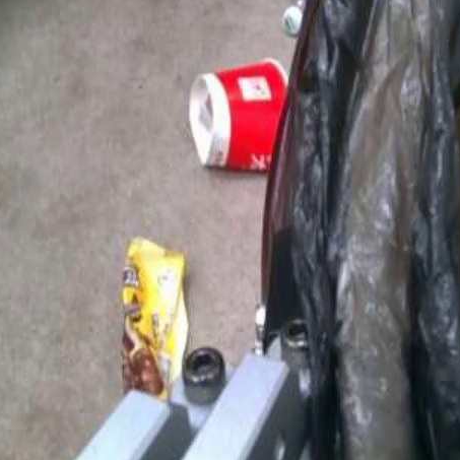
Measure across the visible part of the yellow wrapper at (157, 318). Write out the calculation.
Physical span ≈ 6.2 cm
Edges: (124, 318), (186, 318)
Apparent span = 186 - 124 = 62 px
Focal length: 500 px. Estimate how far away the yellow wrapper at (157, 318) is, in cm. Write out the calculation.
Depth = focal length · physical span / apparent span = 500 · 6.2 / 62 = 50.0 cm
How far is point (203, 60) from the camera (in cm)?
81.0
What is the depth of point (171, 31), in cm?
85.0
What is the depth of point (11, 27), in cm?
81.0
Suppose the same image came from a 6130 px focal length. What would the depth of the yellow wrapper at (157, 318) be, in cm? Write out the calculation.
Depth = focal length · physical span / apparent span = 6130 · 6.2 / 62 = 613.0 cm
